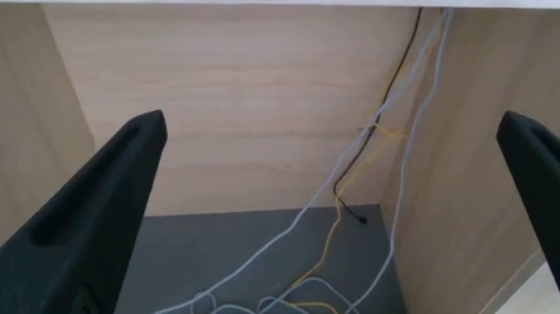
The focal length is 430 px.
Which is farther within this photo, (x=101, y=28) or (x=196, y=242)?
(x=196, y=242)

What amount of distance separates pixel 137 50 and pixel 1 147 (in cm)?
29.2

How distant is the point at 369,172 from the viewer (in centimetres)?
115.7

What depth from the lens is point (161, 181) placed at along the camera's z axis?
114.2cm

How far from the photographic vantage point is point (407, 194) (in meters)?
1.061

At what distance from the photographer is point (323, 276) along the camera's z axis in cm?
114.9

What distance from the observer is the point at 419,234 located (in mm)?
1007

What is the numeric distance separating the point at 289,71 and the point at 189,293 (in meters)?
0.625

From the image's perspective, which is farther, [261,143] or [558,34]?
[261,143]

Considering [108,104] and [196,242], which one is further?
[196,242]

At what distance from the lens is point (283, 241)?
3.959 feet

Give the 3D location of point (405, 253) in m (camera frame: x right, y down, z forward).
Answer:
(0.325, 0.247, 1.098)

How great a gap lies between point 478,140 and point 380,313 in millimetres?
569

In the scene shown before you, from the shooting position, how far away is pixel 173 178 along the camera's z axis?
3.713 ft

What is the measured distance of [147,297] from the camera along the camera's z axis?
1118 mm

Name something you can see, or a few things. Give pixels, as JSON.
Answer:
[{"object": "cables", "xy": [325, 251]}]

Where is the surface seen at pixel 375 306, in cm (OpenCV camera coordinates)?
(24.8, 38.5, 110.8)

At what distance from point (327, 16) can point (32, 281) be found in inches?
31.36
